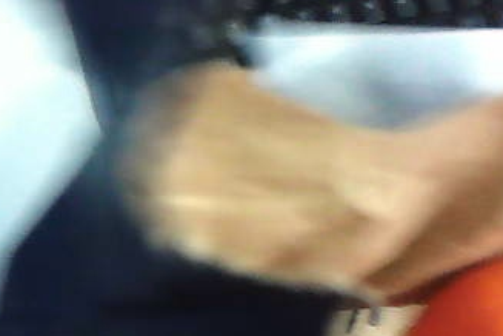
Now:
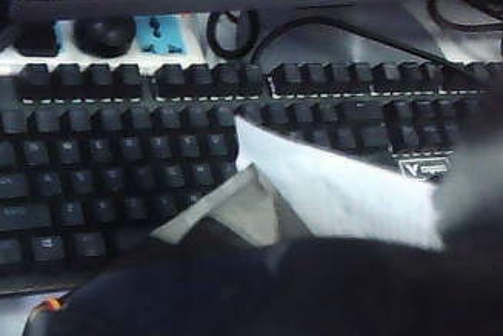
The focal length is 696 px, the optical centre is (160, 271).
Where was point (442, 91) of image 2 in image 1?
out of view
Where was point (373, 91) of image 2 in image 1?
out of view
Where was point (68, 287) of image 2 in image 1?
hidden
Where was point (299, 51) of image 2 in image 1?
out of view
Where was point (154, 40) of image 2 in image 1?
out of view
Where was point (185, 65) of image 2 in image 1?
out of view
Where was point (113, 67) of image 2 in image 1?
out of view
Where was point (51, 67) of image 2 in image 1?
out of view
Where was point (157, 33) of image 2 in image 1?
out of view
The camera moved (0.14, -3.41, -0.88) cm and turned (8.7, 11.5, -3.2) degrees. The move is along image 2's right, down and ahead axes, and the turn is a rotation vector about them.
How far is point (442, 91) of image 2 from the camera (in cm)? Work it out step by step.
Match in image 1: out of view, so can't triangulate
Depth by eye ~ 52.4 cm
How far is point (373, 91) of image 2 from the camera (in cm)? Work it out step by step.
Match in image 1: out of view, so can't triangulate
Depth by eye ~ 50.5 cm
